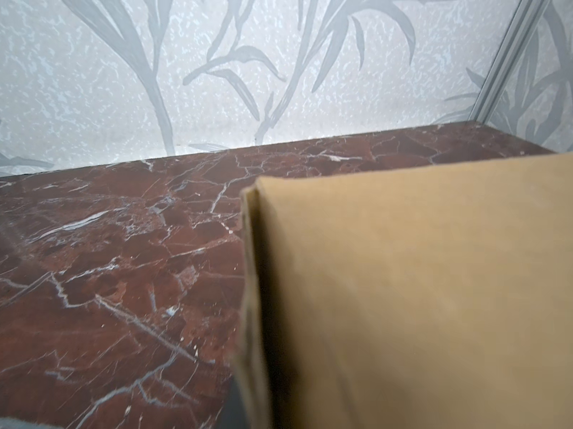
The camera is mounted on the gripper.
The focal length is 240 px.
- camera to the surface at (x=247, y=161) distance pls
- 48.4 cm.
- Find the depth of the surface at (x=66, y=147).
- 46.2 cm.
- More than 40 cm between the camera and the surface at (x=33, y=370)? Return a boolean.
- False
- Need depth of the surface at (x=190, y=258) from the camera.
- 29.1 cm.
